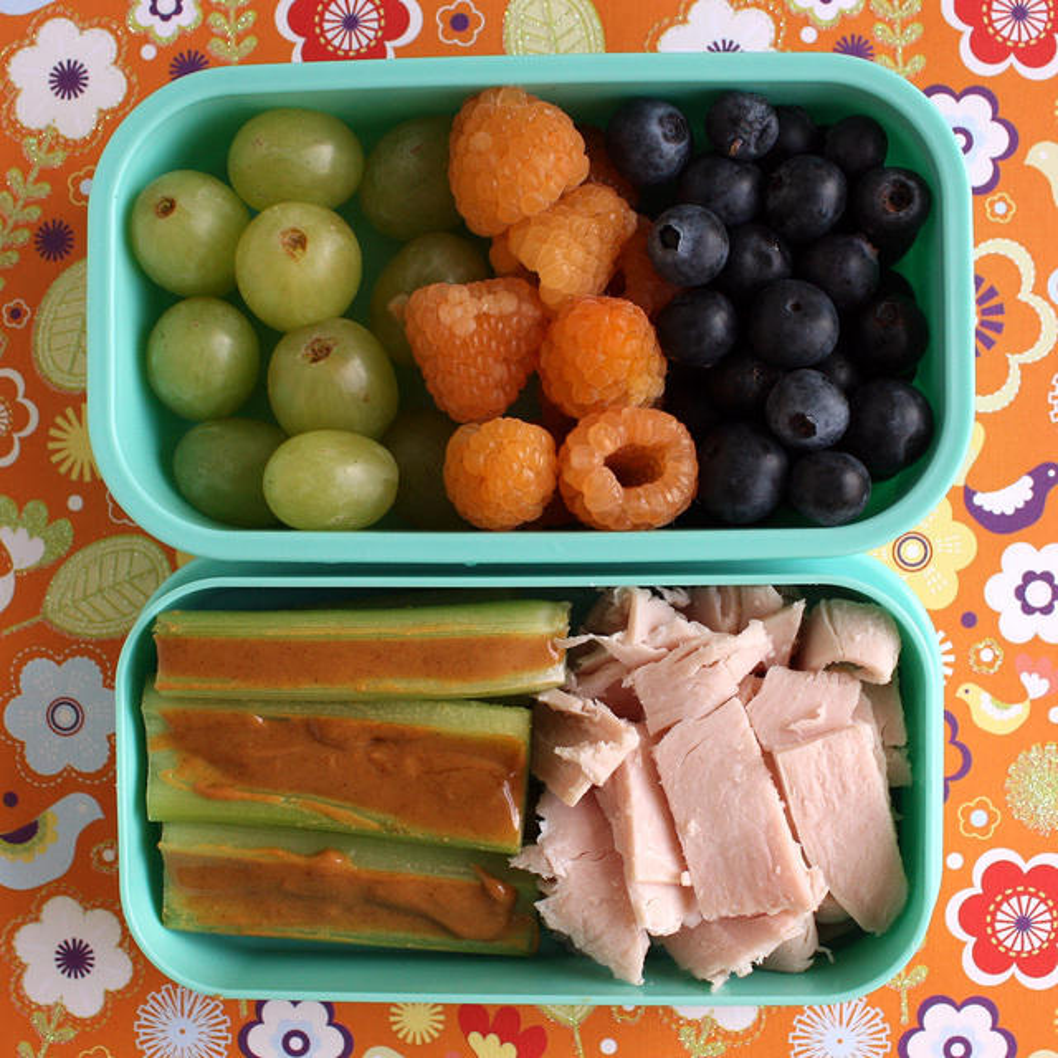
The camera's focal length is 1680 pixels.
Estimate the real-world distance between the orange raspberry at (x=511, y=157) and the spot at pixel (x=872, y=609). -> approx. 10.9 cm
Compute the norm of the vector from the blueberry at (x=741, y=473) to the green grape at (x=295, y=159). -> approx. 10.3 cm
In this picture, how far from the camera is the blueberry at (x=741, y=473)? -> approx. 30.6 cm
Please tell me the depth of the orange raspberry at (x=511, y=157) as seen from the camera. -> approx. 30.6 cm
